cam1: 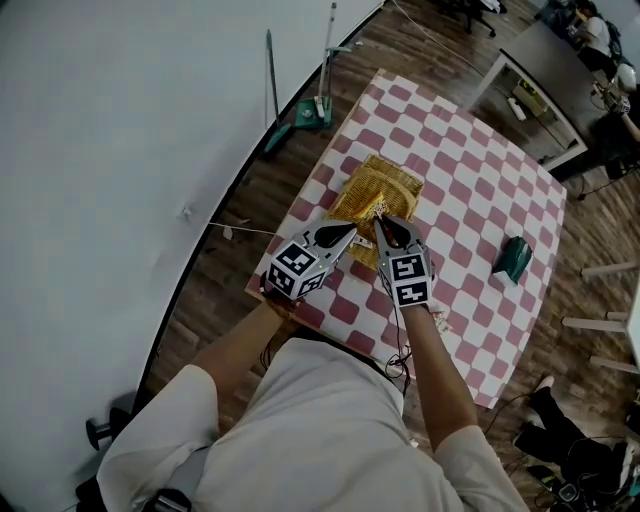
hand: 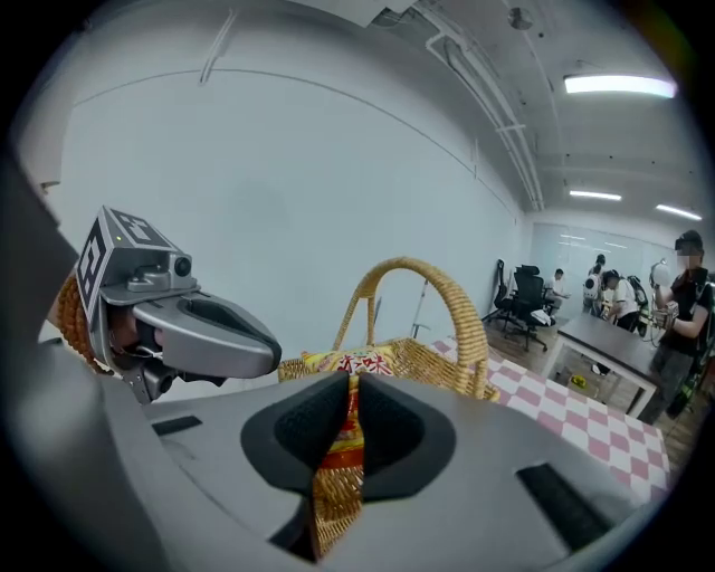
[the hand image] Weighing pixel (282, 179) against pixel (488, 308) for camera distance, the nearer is pixel (282, 179).
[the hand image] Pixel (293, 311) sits 90.1 cm from the camera.
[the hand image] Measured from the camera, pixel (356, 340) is 117.8 cm away.
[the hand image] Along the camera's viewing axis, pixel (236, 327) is 12.3 cm out.
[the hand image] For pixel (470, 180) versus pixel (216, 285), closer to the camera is pixel (216, 285).
